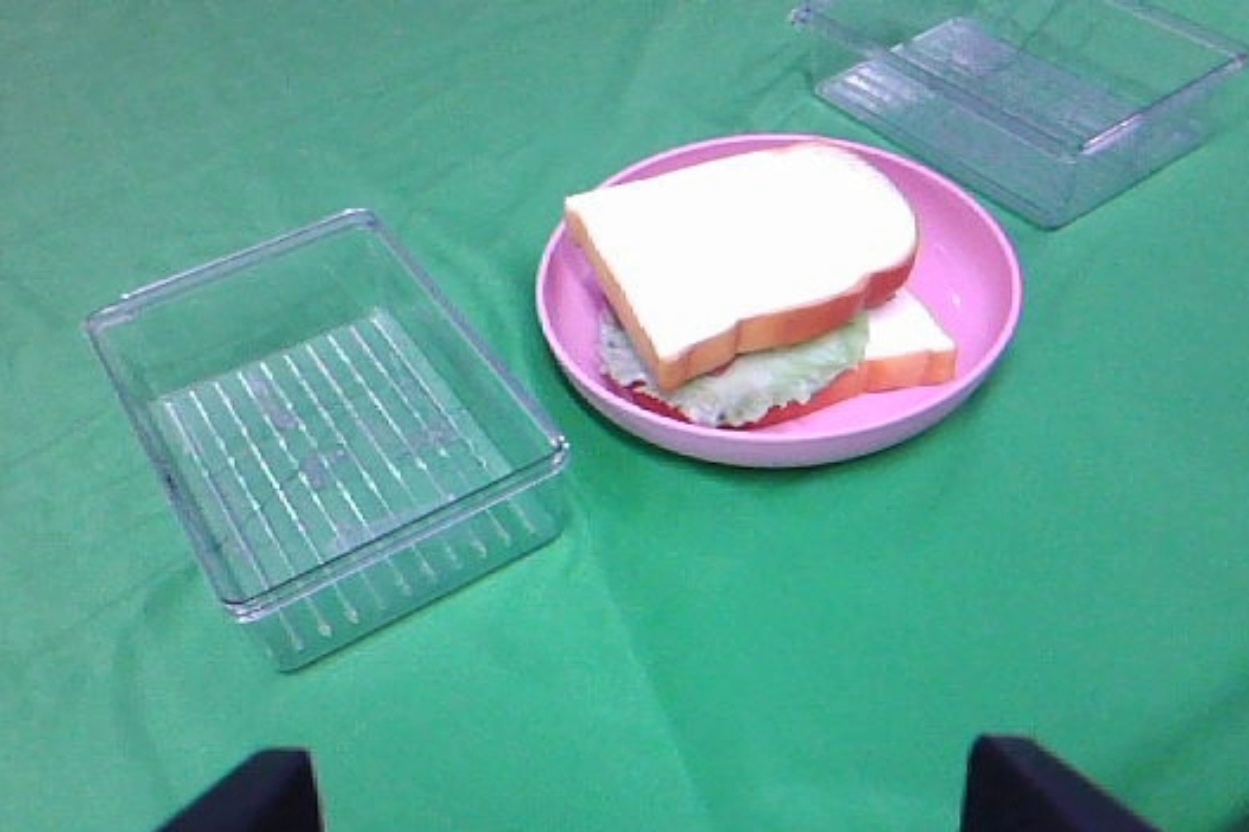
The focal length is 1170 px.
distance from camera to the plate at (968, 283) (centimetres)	52.6
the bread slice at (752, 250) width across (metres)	0.140
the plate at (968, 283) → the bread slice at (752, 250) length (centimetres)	10.4
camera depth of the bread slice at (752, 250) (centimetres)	49.5
